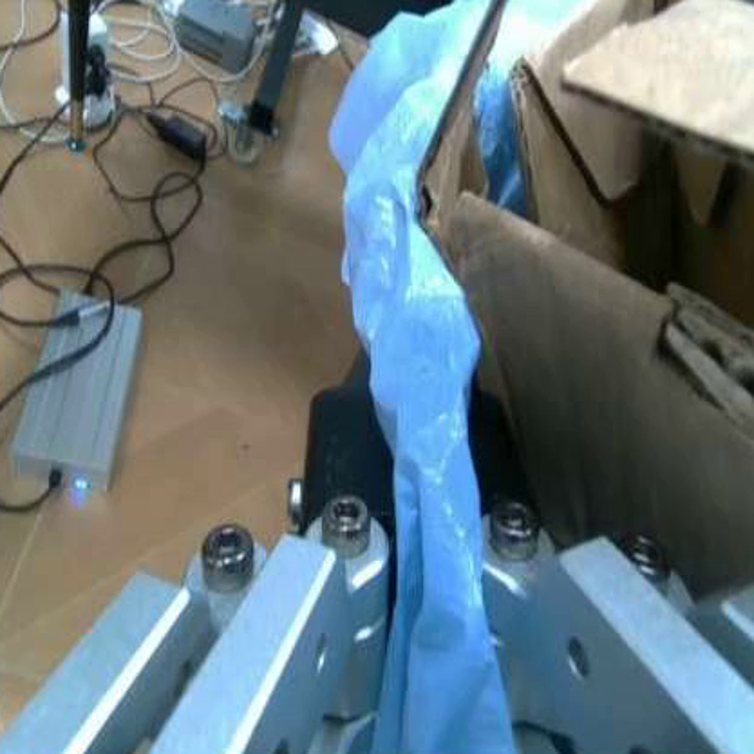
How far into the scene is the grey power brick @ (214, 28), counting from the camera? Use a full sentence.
The distance between the lens and the grey power brick @ (214, 28) is 1.44 m.
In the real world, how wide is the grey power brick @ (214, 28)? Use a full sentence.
From the image, the width of the grey power brick @ (214, 28) is estimated at 0.19 m.
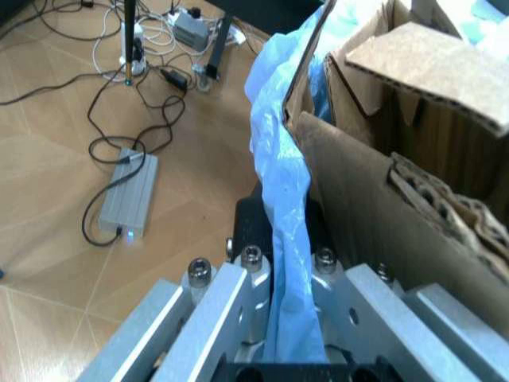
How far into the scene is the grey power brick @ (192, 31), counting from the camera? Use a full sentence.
The distance between the lens and the grey power brick @ (192, 31) is 1.42 m.
